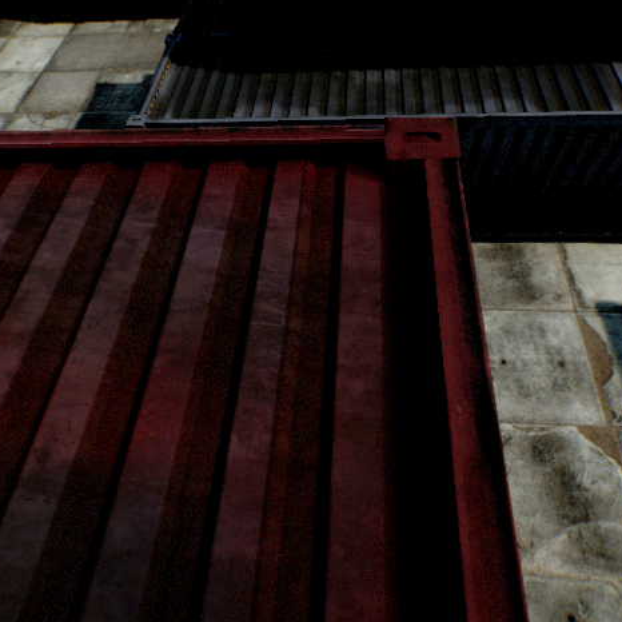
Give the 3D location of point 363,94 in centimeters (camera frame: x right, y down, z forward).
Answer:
(86, -352, 656)

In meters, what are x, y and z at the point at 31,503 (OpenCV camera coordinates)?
(-0.78, 0.53, 1.26)

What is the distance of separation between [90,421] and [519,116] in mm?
6598

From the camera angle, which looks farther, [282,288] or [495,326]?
[495,326]

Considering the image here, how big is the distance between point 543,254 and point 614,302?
1452 mm

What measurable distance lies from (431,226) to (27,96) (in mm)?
15167

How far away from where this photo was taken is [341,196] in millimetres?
1689

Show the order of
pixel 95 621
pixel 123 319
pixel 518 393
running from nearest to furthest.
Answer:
pixel 95 621, pixel 123 319, pixel 518 393

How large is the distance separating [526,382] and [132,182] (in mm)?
7074

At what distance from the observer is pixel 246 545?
45.9 inches

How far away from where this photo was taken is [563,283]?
788 cm

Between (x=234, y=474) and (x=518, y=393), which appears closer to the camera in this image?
(x=234, y=474)

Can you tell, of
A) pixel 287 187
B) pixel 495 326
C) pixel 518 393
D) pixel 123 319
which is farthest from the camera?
pixel 495 326

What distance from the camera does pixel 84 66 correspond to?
41.8 feet

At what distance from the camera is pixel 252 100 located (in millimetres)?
6727

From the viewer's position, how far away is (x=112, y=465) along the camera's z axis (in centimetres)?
131

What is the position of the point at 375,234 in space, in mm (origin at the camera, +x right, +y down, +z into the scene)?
(245, -294, 1575)

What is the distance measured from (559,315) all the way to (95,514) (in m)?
8.14

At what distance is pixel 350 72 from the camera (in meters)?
6.82

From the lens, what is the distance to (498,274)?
8103 mm

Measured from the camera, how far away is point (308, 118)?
20.4ft

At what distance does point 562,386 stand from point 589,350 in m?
0.87

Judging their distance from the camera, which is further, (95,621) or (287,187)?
(287,187)
